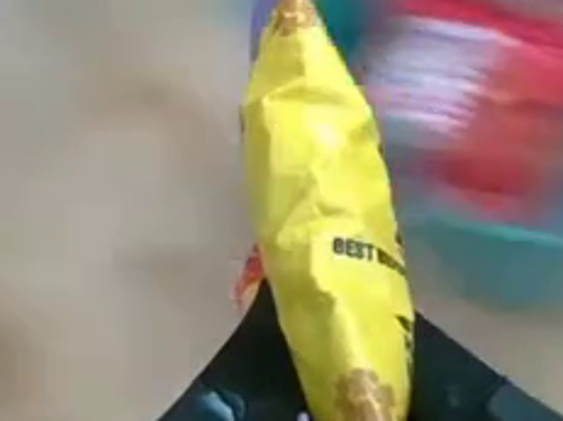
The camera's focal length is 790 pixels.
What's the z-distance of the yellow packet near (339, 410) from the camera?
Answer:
0.070 metres.
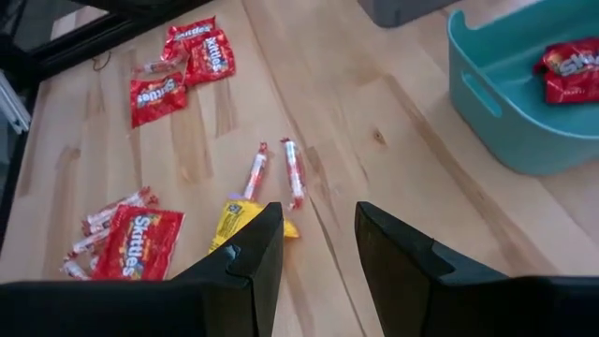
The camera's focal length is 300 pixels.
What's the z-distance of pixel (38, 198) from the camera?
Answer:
0.380 metres.
